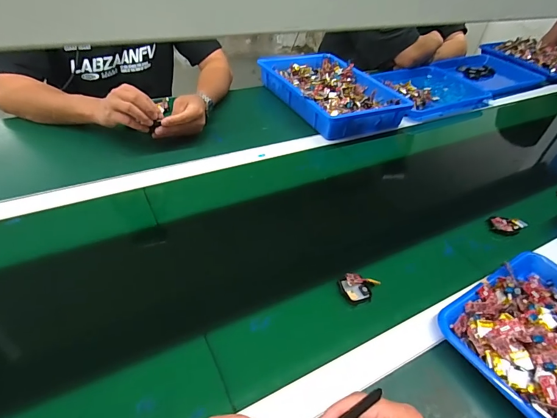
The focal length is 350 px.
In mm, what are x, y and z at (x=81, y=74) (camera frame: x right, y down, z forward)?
(-471, -323, 841)

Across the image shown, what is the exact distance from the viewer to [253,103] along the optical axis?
2.907ft

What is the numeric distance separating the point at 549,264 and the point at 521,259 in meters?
0.037

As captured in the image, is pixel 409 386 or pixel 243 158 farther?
pixel 243 158

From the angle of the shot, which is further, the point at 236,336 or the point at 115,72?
the point at 115,72

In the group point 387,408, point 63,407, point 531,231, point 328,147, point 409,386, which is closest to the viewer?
point 387,408

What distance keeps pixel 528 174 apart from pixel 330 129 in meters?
1.255

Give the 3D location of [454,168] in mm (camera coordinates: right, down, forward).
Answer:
(880, -203, 1761)

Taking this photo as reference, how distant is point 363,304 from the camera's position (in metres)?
0.474

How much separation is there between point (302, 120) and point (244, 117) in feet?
0.455

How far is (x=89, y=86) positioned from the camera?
86.4cm

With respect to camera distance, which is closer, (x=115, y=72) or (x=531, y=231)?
(x=531, y=231)

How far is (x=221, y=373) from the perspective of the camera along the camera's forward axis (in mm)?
389

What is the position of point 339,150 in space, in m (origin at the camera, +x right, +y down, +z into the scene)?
(0.134, -0.130, 0.776)

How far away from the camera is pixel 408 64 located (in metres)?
1.044

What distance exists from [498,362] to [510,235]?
0.284 meters

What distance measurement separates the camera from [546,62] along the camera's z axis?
1230mm

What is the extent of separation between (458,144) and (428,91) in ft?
2.912

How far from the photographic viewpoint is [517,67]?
1209 millimetres

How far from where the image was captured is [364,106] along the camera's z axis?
2.901ft

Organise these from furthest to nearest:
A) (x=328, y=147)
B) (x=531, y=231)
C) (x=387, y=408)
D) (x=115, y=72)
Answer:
(x=115, y=72) > (x=328, y=147) > (x=531, y=231) > (x=387, y=408)

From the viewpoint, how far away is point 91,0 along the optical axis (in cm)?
59.0

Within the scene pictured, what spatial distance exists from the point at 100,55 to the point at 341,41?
81.3 cm
